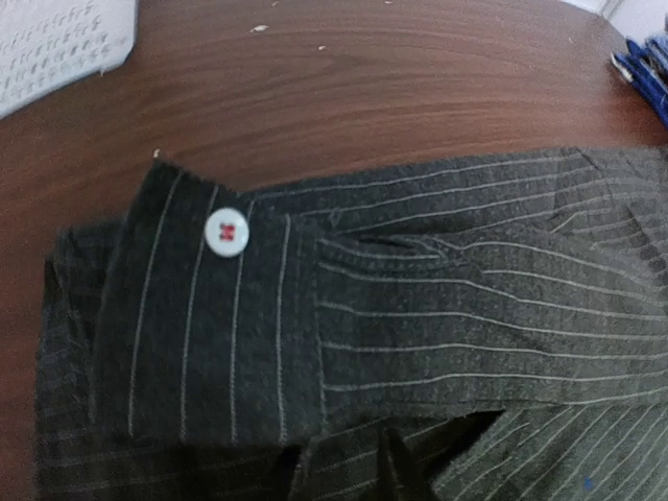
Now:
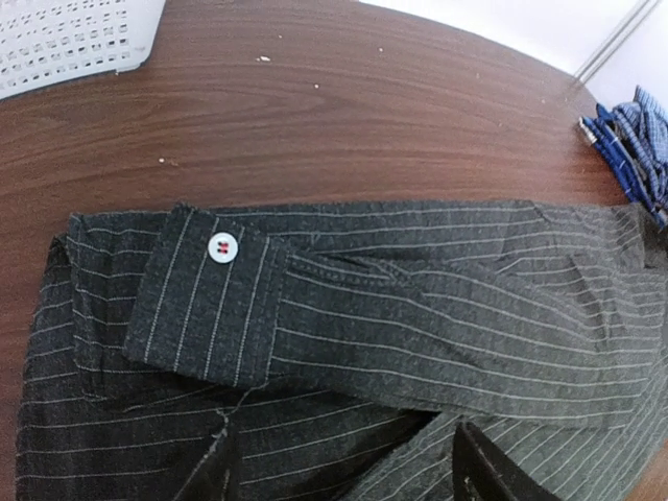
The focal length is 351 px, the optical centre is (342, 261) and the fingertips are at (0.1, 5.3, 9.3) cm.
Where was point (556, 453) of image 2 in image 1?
[628, 435]
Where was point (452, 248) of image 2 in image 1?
[498, 209]
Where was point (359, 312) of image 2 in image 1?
[410, 307]
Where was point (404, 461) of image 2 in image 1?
[463, 468]
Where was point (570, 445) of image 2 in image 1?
[642, 424]
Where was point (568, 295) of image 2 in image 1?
[630, 252]
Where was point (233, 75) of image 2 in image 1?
[227, 50]
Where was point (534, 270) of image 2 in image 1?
[591, 226]
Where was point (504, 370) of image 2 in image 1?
[573, 350]
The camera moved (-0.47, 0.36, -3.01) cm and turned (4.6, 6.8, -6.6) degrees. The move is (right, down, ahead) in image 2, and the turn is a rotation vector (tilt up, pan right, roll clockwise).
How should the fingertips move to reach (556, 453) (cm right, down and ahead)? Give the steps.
Match in image 1: (628, 435)
Lens distortion: too large to triangulate
Depth ≈ 17.9 cm
Right of the camera ≈ 14.2 cm
Down from the camera ≈ 12.7 cm
From the fingertips = (right, down, depth) − fingertips = (14.2, 12.7, 17.9) − (0.1, 5.3, 9.3) = (14.1, 7.4, 8.6) cm
Between the fingers? no
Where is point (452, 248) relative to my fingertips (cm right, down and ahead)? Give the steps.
Match in image 1: (498, 209)
Lens distortion: small
With the camera's turn undone = (498, 209) rotated by (-4.6, -6.8, 6.6) degrees = (453, 254)
Parallax in y = 254 − 248 = 6 px, too small to triangulate
Depth ≈ 22.3 cm
Right of the camera ≈ 7.2 cm
Down from the camera ≈ -0.8 cm
From the fingertips = (right, down, depth) − fingertips = (7.2, -0.8, 22.3) − (0.1, 5.3, 9.3) = (7.1, -6.1, 13.0) cm
Between the fingers? no
